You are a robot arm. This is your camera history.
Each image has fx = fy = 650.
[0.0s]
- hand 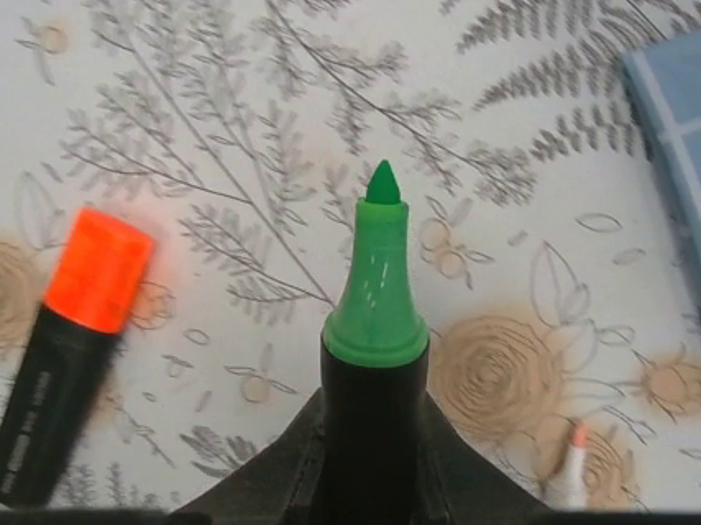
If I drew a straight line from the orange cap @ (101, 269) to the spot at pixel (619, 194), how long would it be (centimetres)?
16.0 cm
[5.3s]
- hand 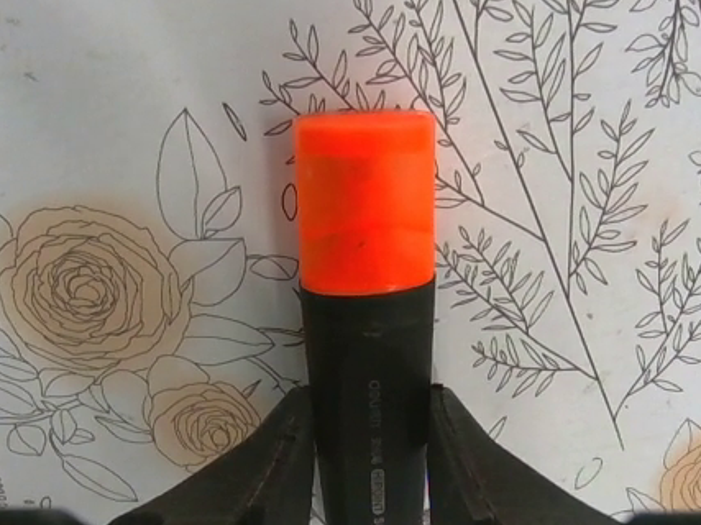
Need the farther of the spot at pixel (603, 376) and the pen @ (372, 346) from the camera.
the spot at pixel (603, 376)
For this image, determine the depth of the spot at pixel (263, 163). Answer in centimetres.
13.1 cm
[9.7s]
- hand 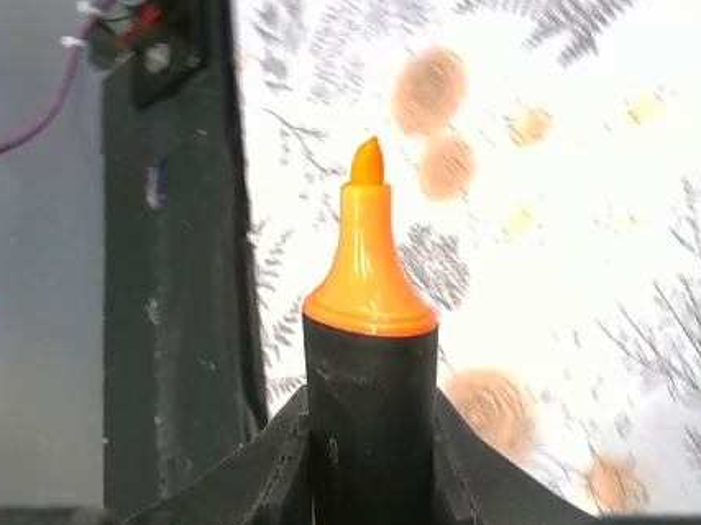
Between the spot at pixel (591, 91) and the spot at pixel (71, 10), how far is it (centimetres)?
47.3 cm
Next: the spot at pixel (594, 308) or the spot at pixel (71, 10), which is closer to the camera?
the spot at pixel (594, 308)
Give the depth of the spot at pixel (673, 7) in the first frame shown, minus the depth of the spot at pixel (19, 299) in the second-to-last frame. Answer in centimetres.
4.9 cm
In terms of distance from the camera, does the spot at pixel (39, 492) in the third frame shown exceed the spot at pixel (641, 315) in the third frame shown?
yes
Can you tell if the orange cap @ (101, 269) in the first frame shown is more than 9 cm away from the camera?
yes
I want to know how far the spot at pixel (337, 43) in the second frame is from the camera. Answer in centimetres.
12.4 cm
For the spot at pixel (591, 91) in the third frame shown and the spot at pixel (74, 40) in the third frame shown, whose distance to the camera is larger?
the spot at pixel (74, 40) in the third frame shown
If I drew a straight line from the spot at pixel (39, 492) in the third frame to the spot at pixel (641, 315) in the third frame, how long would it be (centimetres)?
39.3 cm
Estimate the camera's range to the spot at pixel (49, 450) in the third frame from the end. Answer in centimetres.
21.2 cm
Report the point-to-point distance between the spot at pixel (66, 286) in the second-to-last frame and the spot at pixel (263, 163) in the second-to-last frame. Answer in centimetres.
5.0 cm
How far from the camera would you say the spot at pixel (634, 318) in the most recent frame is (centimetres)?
21.2 cm
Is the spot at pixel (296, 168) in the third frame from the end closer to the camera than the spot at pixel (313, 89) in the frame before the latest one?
no
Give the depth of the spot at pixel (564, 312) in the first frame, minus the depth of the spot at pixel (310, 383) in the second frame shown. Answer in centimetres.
5.7 cm
